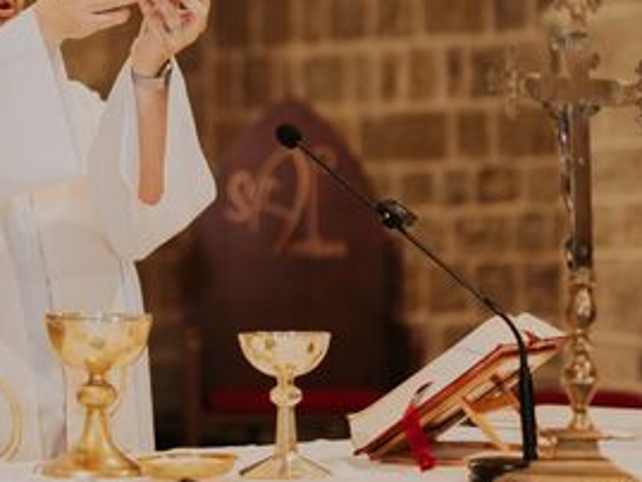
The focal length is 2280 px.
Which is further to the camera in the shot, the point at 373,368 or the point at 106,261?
the point at 373,368

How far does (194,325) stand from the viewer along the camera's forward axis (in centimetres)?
769

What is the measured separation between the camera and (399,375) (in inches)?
324

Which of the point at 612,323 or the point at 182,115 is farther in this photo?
the point at 612,323

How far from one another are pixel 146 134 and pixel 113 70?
4.85 meters

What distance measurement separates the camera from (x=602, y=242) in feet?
21.6

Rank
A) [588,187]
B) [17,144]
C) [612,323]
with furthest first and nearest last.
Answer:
1. [612,323]
2. [17,144]
3. [588,187]

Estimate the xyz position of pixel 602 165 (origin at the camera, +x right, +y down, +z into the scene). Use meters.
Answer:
(0.81, -0.22, 6.61)

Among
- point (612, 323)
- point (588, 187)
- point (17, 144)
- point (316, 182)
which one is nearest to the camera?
point (588, 187)

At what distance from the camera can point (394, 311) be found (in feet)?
26.9

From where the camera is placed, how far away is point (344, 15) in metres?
8.56

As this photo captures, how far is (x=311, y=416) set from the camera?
7.69 m

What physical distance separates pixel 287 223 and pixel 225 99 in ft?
4.59

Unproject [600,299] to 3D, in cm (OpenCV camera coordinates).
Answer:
(80, 17, 660)

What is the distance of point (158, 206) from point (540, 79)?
1.03 meters

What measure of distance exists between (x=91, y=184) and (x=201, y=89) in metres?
5.11

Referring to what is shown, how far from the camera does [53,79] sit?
3526 mm

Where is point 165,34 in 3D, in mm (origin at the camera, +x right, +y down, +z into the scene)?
(-242, -323, 3559)

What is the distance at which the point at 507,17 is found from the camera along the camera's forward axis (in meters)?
7.96

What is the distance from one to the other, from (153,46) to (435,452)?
82 cm

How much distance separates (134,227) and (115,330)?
0.96m

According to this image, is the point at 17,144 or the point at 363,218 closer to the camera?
the point at 17,144

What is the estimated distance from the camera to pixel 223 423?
8407 millimetres
